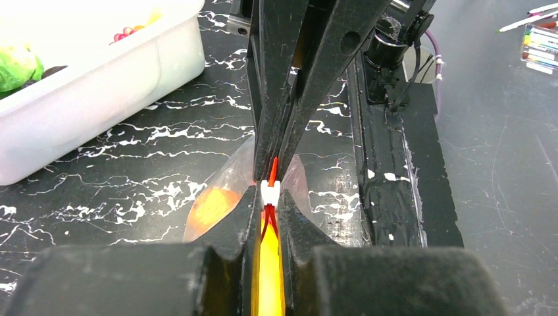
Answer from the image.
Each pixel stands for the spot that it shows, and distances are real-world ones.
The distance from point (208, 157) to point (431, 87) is 40cm.
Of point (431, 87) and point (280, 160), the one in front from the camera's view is point (280, 160).
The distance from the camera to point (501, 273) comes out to 36cm.
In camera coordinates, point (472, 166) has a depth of 43cm.
